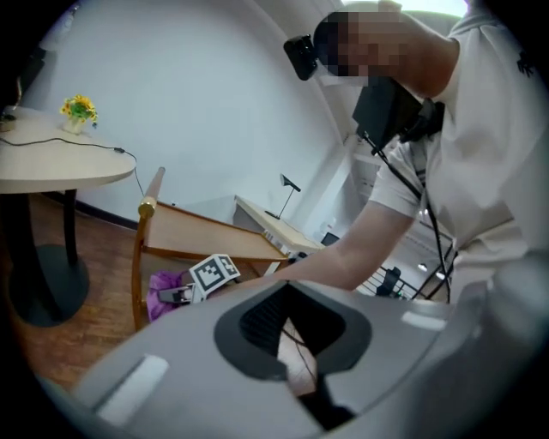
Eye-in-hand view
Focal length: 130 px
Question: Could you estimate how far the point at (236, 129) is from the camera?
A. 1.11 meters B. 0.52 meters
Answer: A

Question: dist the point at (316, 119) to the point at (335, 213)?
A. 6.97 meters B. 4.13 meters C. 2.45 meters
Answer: C

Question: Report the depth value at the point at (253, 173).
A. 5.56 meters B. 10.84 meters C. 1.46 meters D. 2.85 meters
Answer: C

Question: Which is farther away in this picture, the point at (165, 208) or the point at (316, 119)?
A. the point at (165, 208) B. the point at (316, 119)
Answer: B

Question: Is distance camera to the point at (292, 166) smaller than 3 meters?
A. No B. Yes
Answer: B

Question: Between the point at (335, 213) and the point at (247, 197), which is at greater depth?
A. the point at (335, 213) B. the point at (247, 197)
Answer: A

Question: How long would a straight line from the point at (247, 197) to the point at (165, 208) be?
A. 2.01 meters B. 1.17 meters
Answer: B

